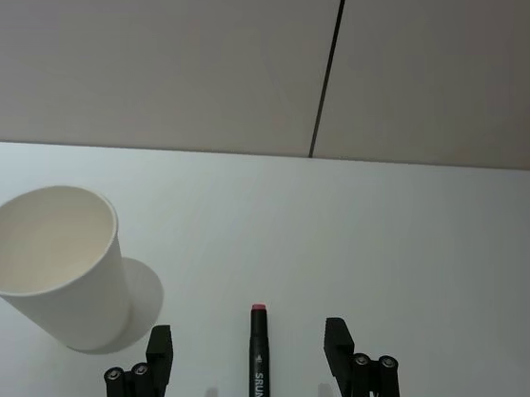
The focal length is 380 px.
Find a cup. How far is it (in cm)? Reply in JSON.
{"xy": [46, 253], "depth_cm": 28.0}
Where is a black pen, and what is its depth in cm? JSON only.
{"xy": [259, 344], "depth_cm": 29.4}
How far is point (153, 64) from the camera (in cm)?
37.8
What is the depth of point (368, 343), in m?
0.317
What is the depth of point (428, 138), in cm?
43.0
